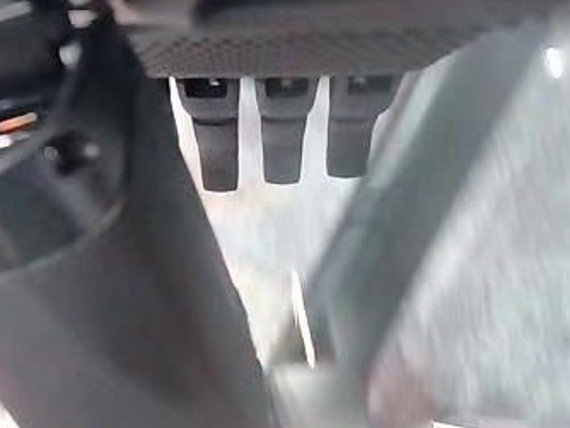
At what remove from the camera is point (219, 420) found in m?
0.09

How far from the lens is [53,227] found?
0.06 m

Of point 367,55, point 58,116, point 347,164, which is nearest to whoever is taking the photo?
point 58,116

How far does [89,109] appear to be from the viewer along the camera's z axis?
5.9 cm

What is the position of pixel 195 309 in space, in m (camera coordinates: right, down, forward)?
(-0.014, 0.015, 0.080)

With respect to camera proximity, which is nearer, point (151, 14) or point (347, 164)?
point (151, 14)

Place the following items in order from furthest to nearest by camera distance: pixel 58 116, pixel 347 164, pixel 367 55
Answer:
pixel 347 164 → pixel 367 55 → pixel 58 116

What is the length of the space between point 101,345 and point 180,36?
0.145 feet

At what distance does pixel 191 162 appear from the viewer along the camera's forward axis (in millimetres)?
149

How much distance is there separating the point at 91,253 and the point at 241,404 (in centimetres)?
4.8

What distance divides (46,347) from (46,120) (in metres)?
0.03

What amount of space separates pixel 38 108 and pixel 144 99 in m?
0.01

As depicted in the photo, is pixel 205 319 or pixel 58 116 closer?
pixel 58 116

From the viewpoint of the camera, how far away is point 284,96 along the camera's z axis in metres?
0.13

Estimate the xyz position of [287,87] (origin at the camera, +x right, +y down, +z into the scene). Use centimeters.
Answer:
(0.0, -3.1, 12.6)

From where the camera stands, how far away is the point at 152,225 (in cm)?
6.9

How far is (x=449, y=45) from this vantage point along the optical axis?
0.235ft

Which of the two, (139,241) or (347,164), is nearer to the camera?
(139,241)

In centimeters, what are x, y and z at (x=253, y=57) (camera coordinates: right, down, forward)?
(-0.5, -2.4, 7.9)

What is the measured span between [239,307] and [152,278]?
27 mm

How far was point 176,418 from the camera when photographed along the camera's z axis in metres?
0.08

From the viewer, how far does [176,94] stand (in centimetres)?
12.1
